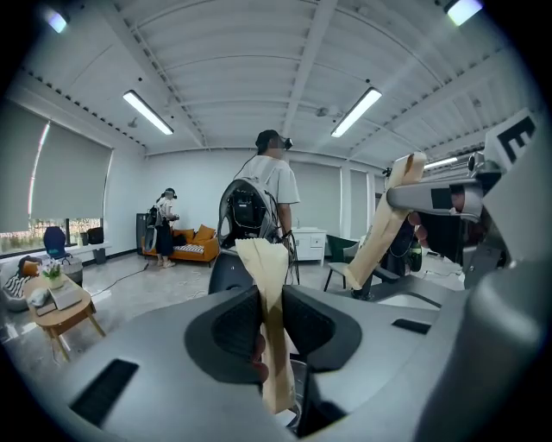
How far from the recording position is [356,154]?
260.2cm

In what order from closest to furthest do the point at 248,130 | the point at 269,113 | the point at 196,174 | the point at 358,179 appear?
the point at 269,113 < the point at 248,130 < the point at 196,174 < the point at 358,179

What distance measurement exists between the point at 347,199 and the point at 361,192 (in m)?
0.576

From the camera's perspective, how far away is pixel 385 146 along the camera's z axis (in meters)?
2.204

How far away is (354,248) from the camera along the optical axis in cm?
149.4

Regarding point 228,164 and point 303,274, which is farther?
point 228,164

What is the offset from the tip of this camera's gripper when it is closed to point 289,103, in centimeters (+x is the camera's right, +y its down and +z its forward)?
(21.6, -171.0, 134.4)

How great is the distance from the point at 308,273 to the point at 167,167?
155.23 inches

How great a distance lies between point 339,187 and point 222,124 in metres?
3.074

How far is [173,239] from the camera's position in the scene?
224.8cm

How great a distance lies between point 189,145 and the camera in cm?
246.9

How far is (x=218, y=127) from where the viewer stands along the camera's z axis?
2.129 meters

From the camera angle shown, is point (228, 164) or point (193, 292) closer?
point (193, 292)

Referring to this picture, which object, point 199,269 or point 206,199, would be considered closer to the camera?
point 199,269

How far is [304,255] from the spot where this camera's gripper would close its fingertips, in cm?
256.2

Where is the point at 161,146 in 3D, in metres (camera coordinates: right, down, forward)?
(-2.761, -1.839, 2.352)

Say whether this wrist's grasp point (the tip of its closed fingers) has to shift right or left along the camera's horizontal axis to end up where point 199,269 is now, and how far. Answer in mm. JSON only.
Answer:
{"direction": "left", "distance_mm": 1294}

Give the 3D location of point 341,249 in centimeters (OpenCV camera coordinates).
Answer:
(136.1, 56.8, 237.5)

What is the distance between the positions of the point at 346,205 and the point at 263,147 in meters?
2.973

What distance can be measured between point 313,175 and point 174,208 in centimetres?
343.4

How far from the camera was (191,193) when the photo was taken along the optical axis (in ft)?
8.682

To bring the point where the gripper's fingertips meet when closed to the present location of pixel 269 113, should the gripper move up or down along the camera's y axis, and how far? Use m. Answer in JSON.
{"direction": "up", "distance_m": 1.857}

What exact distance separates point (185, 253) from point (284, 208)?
2.300 metres

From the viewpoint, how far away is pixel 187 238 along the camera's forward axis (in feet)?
8.122

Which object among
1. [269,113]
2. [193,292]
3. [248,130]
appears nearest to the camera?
[193,292]

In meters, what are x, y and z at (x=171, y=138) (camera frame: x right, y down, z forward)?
(-2.332, -1.874, 2.210)

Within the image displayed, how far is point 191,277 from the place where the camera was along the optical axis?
1724mm
